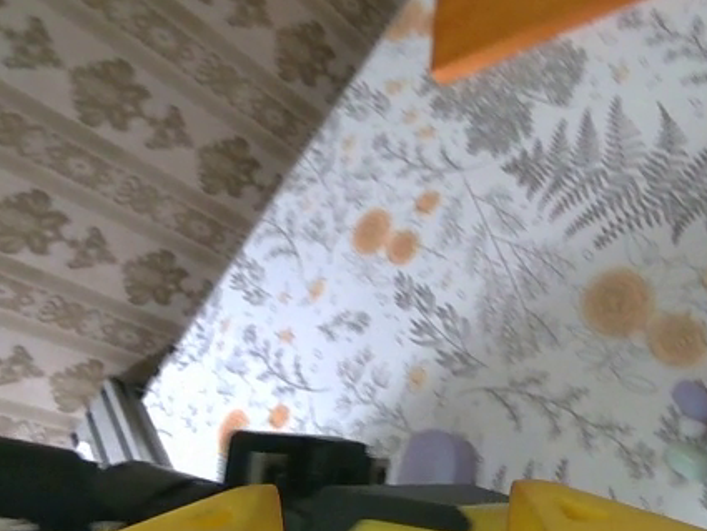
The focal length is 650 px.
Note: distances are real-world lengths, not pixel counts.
Input: What's the length of the vector from the spot at (283,420) to the spot at (74,398)?
Output: ~319 millimetres.
Input: Distance from camera: which is greater, the spot at (74,398) or the spot at (443,55)?
Output: The spot at (74,398).
Input: please estimate depth for the spot at (172,505)
Output: ~215 millimetres.
Input: Who is nearer to the camera, the spot at (27,288) or the spot at (290,390)?
Output: The spot at (290,390).
Input: how far between the spot at (27,288) and the spot at (172,505)
Output: ~496 millimetres.
Input: Does the spot at (88,127) or the spot at (283,420) sit farther from the camera?
Output: The spot at (88,127).
